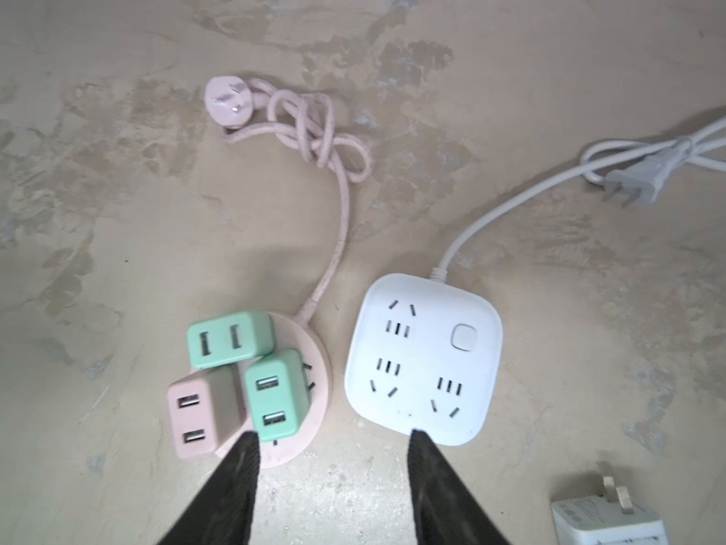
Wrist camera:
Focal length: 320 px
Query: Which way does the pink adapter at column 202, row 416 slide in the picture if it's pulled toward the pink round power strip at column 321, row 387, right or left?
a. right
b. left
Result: a. right
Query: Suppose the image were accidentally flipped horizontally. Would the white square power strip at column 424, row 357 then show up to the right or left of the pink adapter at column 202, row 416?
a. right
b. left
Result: b. left
